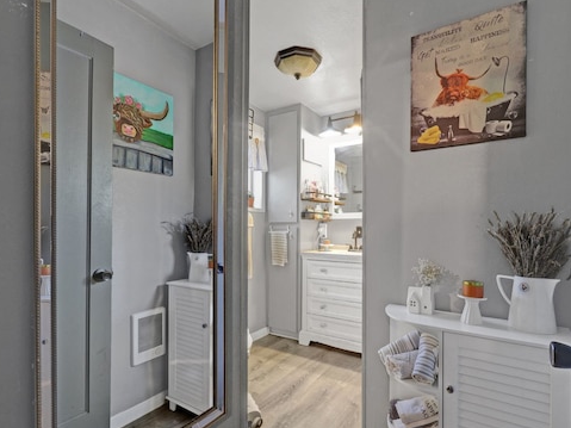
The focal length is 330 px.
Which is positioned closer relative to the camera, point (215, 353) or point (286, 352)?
point (215, 353)

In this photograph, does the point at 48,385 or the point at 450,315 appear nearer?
the point at 48,385

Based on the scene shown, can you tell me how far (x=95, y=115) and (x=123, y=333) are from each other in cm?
45

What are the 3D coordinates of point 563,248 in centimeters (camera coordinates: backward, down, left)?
(-132, 14, -111)

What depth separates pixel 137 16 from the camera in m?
0.71

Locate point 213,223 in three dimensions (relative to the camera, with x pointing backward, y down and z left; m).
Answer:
(-0.85, 0.03, 0.19)

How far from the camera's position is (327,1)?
6.74 feet

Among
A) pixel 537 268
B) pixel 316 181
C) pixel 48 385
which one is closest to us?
pixel 48 385

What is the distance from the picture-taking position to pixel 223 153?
87 centimetres

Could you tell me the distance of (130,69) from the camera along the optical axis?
2.30 feet

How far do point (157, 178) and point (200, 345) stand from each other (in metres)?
0.43

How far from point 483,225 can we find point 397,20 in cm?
111

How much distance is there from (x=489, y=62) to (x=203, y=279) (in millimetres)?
1567

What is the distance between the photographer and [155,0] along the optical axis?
0.74 meters

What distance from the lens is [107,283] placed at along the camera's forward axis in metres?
0.63

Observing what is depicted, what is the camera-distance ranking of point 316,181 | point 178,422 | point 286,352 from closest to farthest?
1. point 178,422
2. point 286,352
3. point 316,181

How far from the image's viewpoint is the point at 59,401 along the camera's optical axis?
52 cm

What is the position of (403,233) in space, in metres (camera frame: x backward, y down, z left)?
(-1.67, 0.10, -0.60)

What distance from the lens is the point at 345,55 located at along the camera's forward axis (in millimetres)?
2654

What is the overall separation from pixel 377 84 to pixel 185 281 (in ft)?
4.87

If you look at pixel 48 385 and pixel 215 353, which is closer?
pixel 48 385

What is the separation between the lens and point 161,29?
773mm

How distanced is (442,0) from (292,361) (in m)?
2.84
